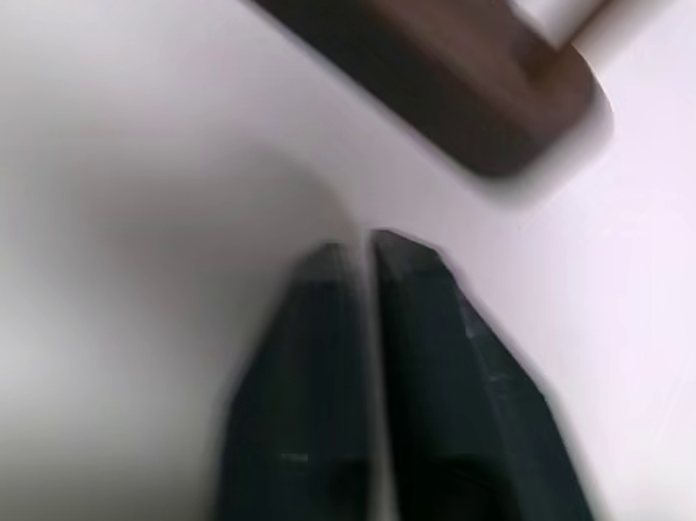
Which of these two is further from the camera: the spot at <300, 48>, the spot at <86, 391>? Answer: spot at <300, 48>
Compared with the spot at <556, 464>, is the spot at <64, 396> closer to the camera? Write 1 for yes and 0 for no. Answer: 0
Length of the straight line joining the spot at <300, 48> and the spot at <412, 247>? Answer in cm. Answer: 5.5
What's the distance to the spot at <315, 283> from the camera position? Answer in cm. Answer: 7.8
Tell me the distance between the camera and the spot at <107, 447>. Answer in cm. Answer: 8.6
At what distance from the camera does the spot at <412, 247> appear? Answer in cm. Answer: 8.5
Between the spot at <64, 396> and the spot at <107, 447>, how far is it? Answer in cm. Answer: 0.9
